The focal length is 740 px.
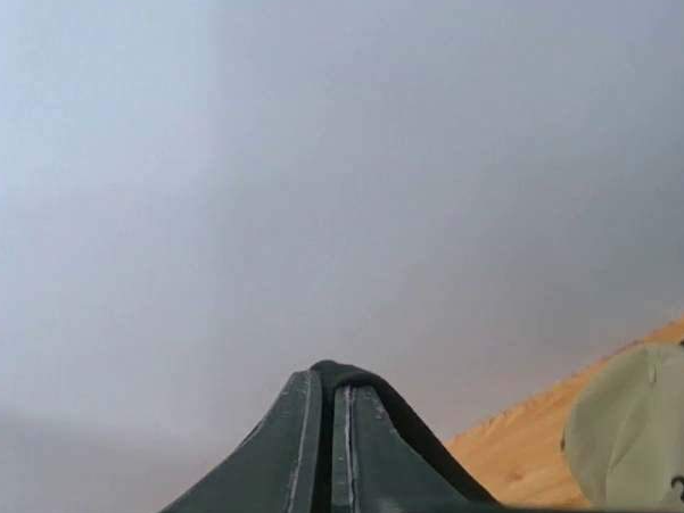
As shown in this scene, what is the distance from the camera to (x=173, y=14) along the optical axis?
0.555 meters

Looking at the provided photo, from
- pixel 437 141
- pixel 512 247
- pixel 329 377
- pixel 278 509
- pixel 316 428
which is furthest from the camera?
pixel 512 247

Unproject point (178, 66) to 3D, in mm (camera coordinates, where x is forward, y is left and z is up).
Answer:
(578, 128, 147)

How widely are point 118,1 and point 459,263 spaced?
1.231ft

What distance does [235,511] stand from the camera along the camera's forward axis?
78 mm

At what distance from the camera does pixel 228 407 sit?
80.7cm

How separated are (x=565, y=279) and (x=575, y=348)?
0.101 metres

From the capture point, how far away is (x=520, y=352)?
2.589 feet

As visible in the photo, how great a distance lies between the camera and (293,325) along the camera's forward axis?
2.441 ft

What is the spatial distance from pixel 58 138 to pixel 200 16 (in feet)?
0.521

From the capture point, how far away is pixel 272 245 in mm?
682

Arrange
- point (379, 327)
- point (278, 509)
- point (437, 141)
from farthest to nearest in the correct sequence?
point (379, 327)
point (437, 141)
point (278, 509)

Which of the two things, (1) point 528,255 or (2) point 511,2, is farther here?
(1) point 528,255

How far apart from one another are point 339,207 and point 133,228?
18.7 cm

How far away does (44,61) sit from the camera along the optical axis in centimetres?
56.8

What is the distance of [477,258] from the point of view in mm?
708

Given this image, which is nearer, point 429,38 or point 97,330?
point 429,38

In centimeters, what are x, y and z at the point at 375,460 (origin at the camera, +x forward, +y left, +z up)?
(9.5, -0.4, -2.7)

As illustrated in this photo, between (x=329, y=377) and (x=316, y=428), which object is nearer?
(x=316, y=428)

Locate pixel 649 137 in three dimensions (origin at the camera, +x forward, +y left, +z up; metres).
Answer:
(0.644, -0.264, 0.102)

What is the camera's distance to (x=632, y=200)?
682mm

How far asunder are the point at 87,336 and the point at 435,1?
45.8 cm

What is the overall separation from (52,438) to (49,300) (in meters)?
0.208
